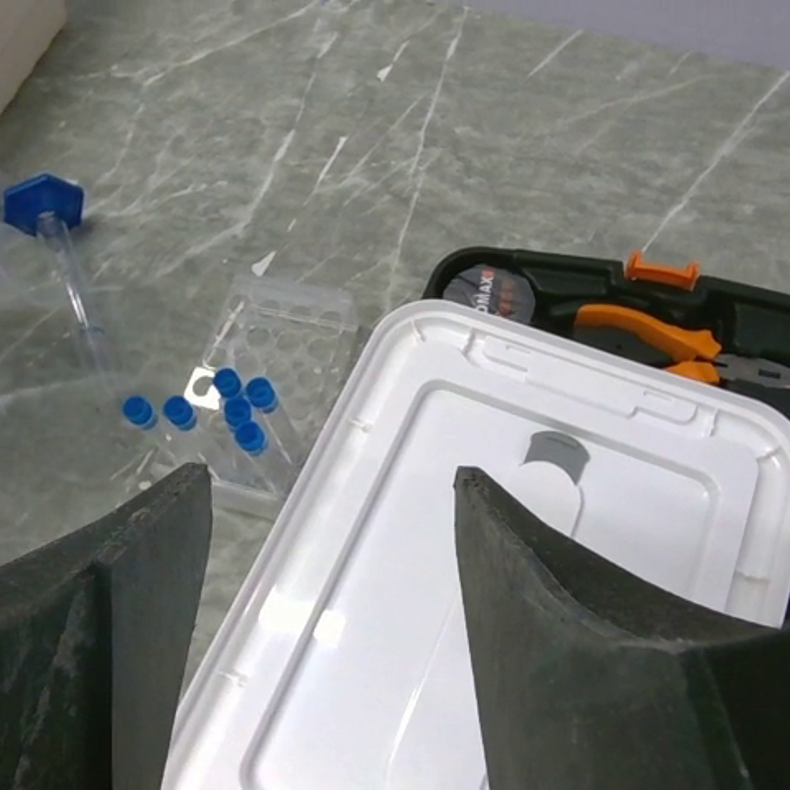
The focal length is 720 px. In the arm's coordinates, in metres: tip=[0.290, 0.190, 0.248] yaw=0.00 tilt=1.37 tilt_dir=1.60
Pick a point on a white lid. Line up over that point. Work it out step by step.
White lid: at (326, 706)
Spot straight below the gripper: (407, 644)
Error right in the image ≈ -0.036 m
Error up in the image ≈ -0.026 m
Image right, in the arm's axes = (cos(yaw), sin(yaw)) = (cos(0.00), sin(0.00)) = (1.000, 0.000)
Image up, in the arm's axes = (-sin(yaw), cos(yaw)) = (0.000, 1.000)
Move = error right × image right + error up × image up = -0.036 × (1.000, 0.000) + (-0.026) × (0.000, 1.000) = (-0.036, -0.026) m
New position = tip + move = (0.290, 0.190) + (-0.036, -0.026) = (0.254, 0.164) m
Length of the move = √((-0.036)² + (-0.026)²) = 0.044 m
Already lined up (within 0.02 m)? 0.044 ≥ 0.02, so no
